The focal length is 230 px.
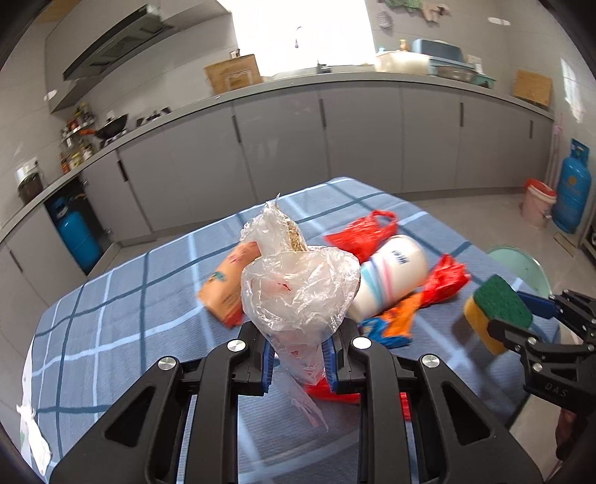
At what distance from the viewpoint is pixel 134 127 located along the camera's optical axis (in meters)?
1.334

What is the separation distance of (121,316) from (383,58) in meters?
1.470

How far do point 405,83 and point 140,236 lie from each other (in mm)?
1938

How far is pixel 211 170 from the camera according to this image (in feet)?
3.809

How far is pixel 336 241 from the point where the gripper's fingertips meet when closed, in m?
0.142

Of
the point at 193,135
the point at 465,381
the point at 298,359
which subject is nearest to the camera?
the point at 298,359

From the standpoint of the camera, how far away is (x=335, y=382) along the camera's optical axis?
64 millimetres

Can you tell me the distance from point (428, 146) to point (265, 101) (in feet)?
2.979

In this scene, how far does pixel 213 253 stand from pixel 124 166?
4.236 ft

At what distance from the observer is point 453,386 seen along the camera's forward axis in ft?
0.152

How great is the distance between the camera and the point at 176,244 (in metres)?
0.407

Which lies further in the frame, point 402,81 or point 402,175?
point 402,175

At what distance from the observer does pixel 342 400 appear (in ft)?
0.530

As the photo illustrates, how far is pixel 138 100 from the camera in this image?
127.4 cm

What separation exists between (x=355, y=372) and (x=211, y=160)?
1262mm

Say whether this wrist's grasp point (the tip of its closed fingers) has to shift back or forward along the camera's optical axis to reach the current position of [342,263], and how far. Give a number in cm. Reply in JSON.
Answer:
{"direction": "back", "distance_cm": 3.8}

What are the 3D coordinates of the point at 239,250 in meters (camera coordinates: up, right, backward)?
(-0.008, -0.066, -0.269)

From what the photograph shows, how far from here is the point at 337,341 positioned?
80 millimetres

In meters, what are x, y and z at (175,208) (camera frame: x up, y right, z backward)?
(0.226, -0.758, -1.303)

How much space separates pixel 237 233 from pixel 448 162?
1323 mm

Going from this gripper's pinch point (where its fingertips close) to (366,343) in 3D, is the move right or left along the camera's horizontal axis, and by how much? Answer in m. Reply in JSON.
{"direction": "right", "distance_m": 0.026}

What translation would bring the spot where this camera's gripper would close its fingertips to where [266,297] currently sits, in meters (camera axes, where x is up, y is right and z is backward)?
(0.015, -0.010, 0.048)

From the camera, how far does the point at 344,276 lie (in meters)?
0.088

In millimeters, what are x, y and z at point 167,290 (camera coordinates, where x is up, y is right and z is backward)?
(-72, -197, -311)

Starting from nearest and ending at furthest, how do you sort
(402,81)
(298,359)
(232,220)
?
(298,359), (232,220), (402,81)

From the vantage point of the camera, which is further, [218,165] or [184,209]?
[184,209]
